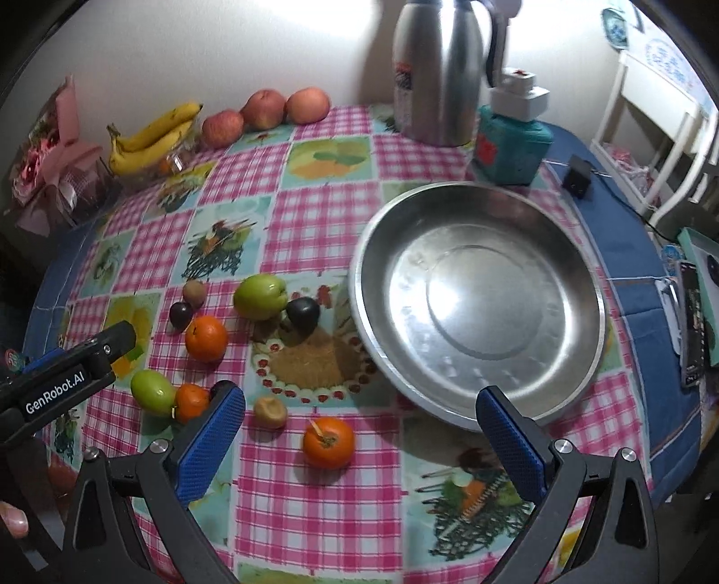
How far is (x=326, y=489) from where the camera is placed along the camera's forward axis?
0.529ft

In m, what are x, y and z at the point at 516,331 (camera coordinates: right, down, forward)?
(0.134, 0.019, 0.207)

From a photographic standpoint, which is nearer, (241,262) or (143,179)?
(241,262)

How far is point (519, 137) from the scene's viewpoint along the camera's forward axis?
0.216 m

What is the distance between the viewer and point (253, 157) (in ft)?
1.127

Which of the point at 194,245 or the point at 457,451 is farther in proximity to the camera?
the point at 194,245

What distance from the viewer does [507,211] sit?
0.244 meters

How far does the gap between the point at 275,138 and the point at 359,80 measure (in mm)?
185

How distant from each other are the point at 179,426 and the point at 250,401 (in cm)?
7.7

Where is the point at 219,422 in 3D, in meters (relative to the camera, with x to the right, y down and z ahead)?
(-0.049, 0.040, 0.082)

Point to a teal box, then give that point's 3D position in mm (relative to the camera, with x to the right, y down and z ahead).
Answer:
(512, 146), at (170, -179, 230)

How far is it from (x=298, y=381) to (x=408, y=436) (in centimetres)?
9.2

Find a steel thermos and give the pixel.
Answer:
[438, 72]

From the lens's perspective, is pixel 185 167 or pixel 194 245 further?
pixel 185 167

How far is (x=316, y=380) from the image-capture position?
203mm

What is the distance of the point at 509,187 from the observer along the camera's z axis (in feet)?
0.934

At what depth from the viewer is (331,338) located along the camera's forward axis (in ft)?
0.716

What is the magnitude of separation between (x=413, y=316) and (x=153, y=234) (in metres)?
0.360

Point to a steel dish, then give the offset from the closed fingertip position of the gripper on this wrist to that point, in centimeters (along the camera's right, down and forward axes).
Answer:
(479, 310), offset (10.2, -3.5, 8.9)

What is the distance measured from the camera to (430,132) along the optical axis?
0.313m
